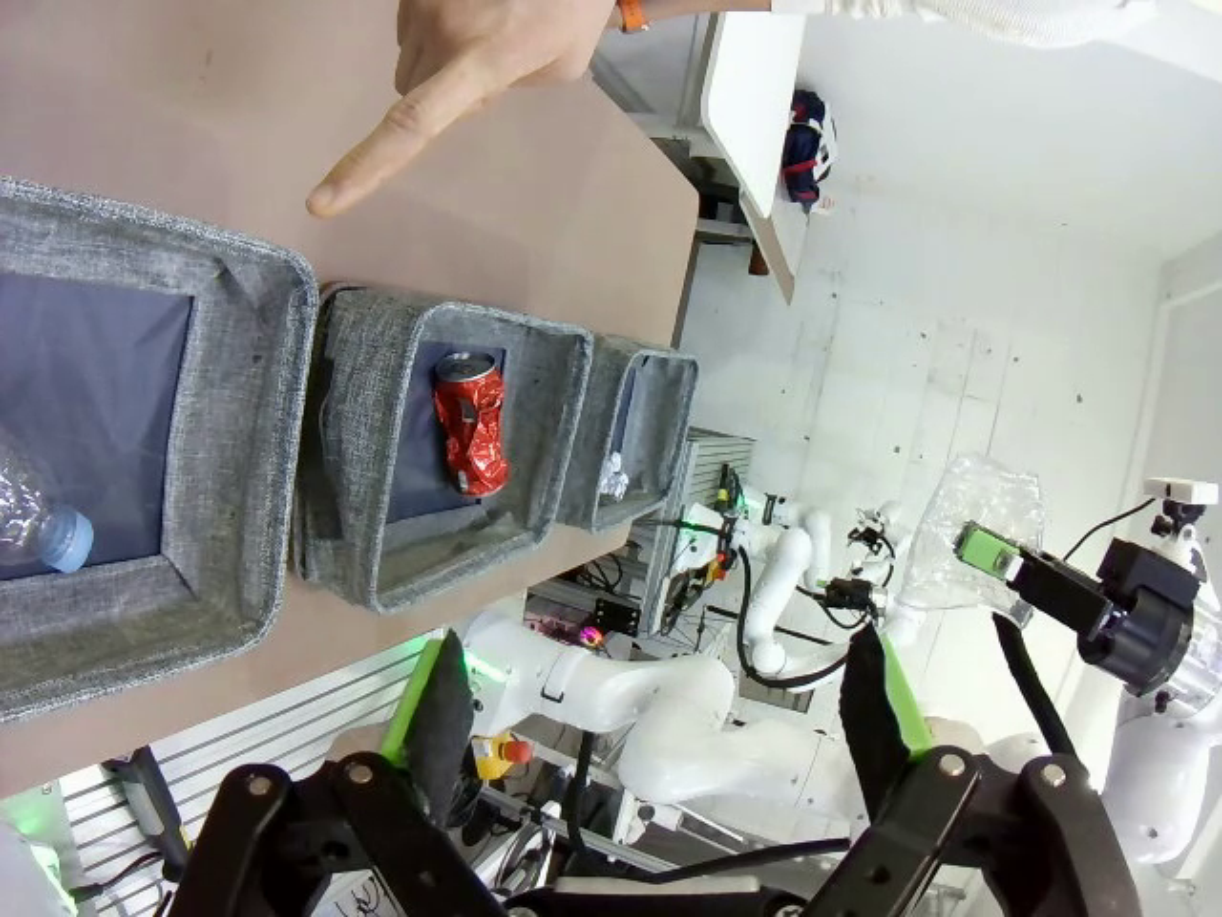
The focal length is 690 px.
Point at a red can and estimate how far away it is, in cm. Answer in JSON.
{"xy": [468, 392], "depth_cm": 55.4}
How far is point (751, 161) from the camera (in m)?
1.349
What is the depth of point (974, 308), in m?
3.228
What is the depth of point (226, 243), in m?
0.277
